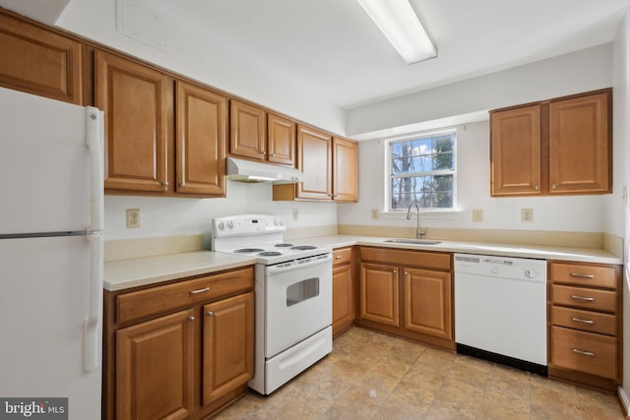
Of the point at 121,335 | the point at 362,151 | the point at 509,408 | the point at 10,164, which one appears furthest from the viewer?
the point at 362,151

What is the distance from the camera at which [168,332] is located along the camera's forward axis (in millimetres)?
1537

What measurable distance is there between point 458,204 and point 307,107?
1.85m

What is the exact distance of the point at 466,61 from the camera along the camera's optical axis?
2.46m

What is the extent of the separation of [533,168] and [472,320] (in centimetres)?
133

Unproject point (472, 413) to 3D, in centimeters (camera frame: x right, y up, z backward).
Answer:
(94, -122, -179)

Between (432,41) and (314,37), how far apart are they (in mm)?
861

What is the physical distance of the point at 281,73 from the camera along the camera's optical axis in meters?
2.70

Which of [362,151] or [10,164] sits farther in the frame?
[362,151]

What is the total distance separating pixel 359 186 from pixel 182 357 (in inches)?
109

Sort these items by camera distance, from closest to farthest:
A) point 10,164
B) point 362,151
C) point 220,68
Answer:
point 10,164 < point 220,68 < point 362,151

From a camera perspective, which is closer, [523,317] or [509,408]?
[509,408]

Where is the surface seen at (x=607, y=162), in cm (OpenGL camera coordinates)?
(210, 34, -215)

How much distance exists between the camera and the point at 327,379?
217cm

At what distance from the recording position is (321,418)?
5.77 feet

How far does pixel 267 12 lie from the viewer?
1.87m

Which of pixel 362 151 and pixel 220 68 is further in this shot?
pixel 362 151

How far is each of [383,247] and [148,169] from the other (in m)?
2.07

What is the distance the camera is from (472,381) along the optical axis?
213 cm

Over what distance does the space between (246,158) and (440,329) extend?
218cm

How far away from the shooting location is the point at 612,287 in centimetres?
194

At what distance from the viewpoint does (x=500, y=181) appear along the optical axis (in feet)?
8.51

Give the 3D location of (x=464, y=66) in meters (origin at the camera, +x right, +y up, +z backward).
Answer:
(1.27, 1.22, -2.54)
